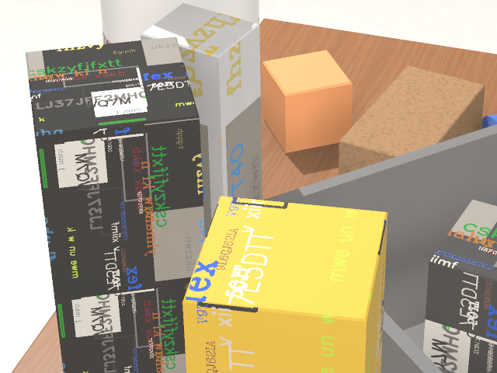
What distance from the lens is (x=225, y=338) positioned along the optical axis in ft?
1.85

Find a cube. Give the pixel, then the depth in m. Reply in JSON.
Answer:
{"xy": [307, 100], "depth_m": 0.978}

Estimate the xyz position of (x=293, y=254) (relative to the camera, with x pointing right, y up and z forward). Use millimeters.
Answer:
(18, -26, 578)

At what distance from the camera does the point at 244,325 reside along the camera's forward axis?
55.7 cm

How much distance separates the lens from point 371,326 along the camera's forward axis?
22.50 inches

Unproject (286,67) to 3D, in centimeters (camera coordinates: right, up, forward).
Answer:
(2.5, 8.0, 99.9)

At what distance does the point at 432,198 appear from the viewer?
0.88m

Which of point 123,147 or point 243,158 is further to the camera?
point 243,158

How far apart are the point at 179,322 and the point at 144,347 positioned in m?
0.02

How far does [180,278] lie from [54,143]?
10.0 centimetres

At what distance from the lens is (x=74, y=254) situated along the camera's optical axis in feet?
2.28

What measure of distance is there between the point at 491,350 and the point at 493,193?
0.463 feet

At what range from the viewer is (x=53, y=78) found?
27.35 inches

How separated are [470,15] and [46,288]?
950 mm

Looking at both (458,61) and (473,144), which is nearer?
(473,144)

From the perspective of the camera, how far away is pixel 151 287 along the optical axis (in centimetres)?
71.6

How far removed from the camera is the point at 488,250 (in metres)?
0.78

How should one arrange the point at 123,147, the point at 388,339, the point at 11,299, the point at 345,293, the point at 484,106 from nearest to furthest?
the point at 345,293
the point at 123,147
the point at 388,339
the point at 484,106
the point at 11,299
